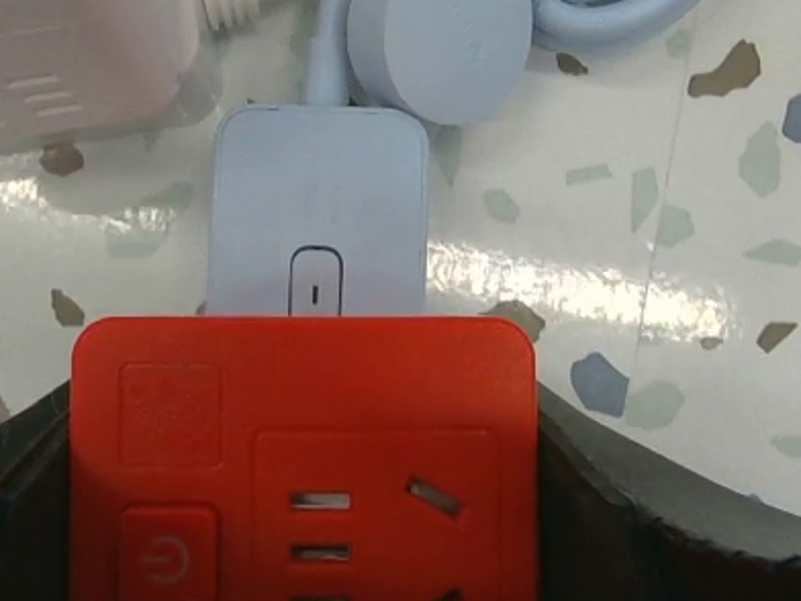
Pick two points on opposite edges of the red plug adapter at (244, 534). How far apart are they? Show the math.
Physical size ≈ 5.8 cm
Edges: (70, 534), (536, 534)
Size in the image = 536 - 70 = 466 px
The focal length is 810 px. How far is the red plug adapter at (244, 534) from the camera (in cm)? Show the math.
Distance = focal length * physical size / size in the image = 810 * 5.8 / 466 = 10.1 cm
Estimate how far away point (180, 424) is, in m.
0.099
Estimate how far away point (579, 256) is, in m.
0.187
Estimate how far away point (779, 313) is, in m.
0.185
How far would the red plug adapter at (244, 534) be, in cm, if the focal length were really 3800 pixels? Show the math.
Distance = focal length * physical size / size in the image = 3800 * 5.8 / 466 = 47.3 cm
